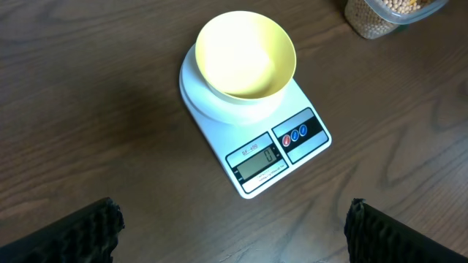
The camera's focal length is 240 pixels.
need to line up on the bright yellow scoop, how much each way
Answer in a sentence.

The sideways and vertical offset from the gripper's axis to the bright yellow scoop is 1.2 cm right and 3.2 cm up.

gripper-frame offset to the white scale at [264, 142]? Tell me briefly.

It's 3.7 cm right, 7.8 cm down and 20.3 cm forward.

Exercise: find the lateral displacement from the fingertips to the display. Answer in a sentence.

The lateral shift required before the jaws line up with the display is 3.7 cm right.

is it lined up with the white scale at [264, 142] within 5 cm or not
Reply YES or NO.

NO

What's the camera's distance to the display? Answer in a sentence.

Relative to the camera, the display sits at a depth of 30.8 cm.

